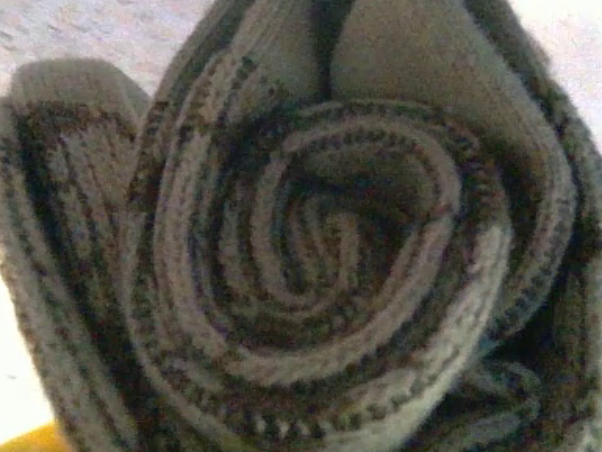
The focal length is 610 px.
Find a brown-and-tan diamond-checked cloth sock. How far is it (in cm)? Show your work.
Pixel: (310, 277)
Edge pixels: (60, 423), (588, 133)
Span in pixels = √((588 − 60)² + (423 − 133)²) = 602 px
True span ≈ 6.2 cm
Distance from the camera = focal length × true span / span in pixels = 610 × 6.2 / 602 = 6.3 cm
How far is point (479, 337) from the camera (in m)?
0.060
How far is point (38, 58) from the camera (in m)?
0.175
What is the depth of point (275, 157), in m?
0.072
